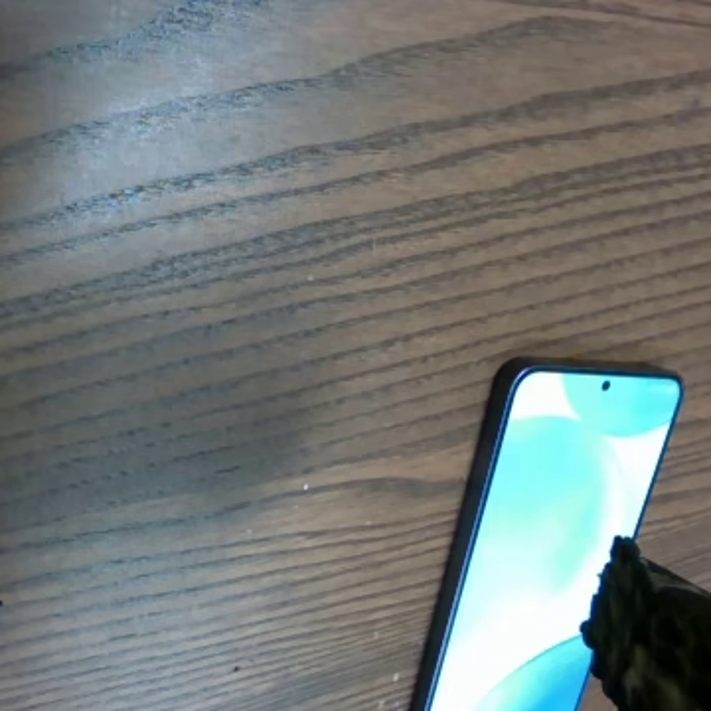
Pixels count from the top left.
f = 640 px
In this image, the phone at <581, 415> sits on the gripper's right.
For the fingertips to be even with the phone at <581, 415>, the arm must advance 4.0 inches.
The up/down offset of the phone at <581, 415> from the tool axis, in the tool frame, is 1.3 inches down.
